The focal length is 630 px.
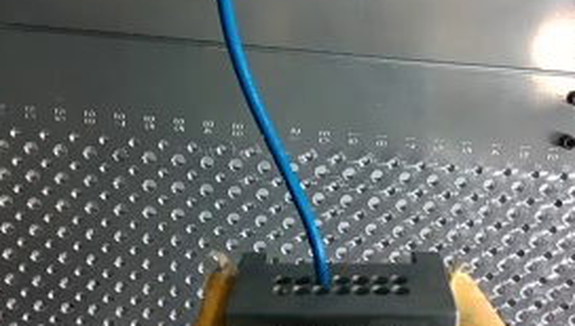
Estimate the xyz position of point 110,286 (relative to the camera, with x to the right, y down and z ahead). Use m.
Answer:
(-0.131, 0.092, 0.477)

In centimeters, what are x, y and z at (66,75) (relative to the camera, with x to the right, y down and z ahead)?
(-14.6, -5.8, 44.1)

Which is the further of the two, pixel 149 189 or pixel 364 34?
pixel 149 189

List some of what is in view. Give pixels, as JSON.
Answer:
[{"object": "connector", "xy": [341, 305]}, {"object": "blue cable", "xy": [263, 125]}]

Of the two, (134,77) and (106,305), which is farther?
(106,305)

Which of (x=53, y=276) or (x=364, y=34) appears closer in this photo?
(x=364, y=34)

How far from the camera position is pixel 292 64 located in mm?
430

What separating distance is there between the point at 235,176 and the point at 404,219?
12.5cm

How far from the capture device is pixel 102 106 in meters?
0.445

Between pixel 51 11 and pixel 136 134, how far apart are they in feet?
0.304

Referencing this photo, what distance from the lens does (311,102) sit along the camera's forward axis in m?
0.435

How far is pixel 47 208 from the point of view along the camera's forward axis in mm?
465

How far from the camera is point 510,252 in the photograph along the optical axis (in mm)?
454

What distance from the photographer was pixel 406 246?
18.04 inches

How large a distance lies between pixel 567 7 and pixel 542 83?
5.0 centimetres

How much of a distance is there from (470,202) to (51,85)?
0.977 ft

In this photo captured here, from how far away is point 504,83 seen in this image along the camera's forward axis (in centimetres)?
42.4

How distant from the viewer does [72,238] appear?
46.9 centimetres
